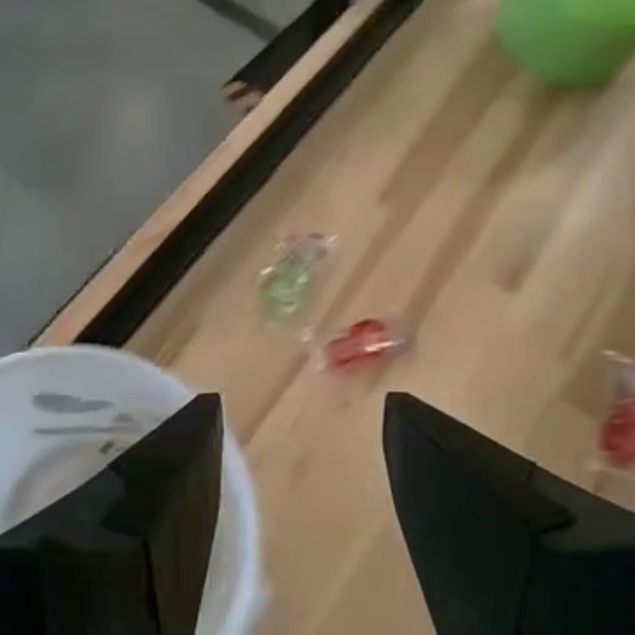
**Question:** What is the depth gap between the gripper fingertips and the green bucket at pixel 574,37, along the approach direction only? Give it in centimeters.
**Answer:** Approximately 34.8 centimeters.

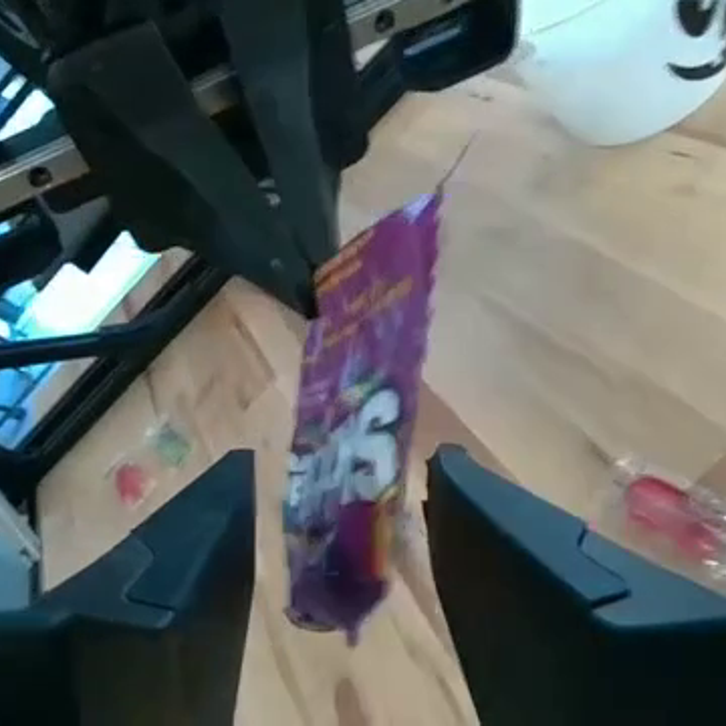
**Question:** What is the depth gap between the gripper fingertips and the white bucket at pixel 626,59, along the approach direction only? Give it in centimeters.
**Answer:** Approximately 31.9 centimeters.

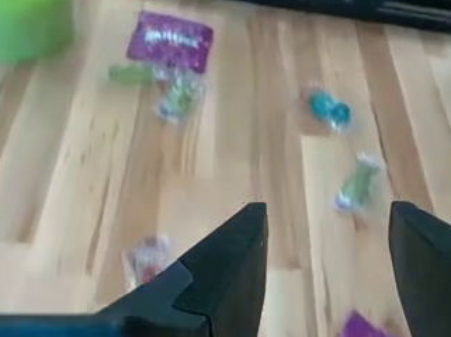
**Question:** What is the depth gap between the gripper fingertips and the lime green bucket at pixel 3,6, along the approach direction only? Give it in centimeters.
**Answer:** Approximately 29.7 centimeters.

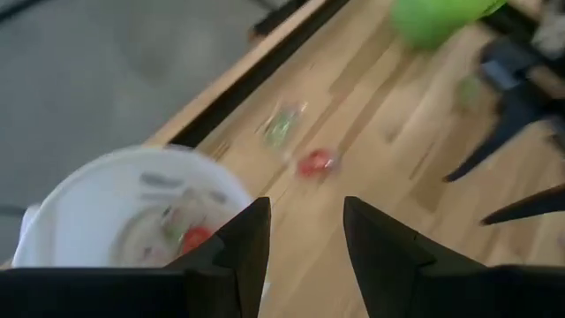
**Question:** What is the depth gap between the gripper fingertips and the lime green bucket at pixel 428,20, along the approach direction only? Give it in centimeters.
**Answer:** Approximately 35.9 centimeters.

